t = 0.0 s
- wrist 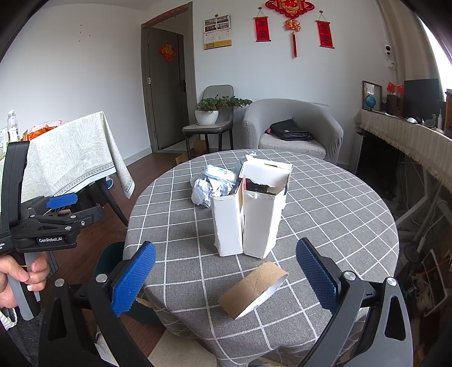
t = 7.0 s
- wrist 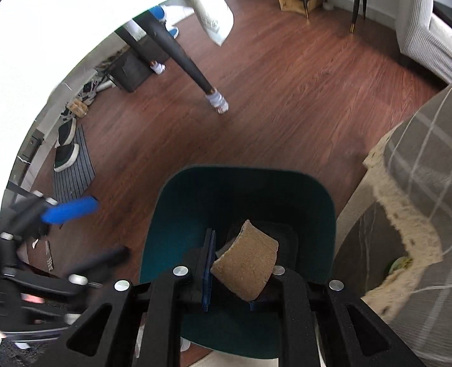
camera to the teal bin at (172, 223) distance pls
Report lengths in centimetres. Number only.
28.1

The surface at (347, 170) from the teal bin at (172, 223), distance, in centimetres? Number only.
46.2

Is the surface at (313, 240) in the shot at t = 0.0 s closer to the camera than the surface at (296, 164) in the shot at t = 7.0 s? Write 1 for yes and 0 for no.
1

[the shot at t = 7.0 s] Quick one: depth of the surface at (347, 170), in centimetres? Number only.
45.9

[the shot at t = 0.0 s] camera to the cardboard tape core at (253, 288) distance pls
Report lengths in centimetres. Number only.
12.1

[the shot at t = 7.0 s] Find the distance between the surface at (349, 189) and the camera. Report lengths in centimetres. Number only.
44.1

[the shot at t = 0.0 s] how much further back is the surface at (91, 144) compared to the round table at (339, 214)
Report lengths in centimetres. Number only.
31.6

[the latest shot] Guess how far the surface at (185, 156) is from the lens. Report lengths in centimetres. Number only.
61.7

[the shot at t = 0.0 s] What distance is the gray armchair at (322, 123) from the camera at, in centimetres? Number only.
107.8

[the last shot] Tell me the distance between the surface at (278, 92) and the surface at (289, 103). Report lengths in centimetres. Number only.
6.5

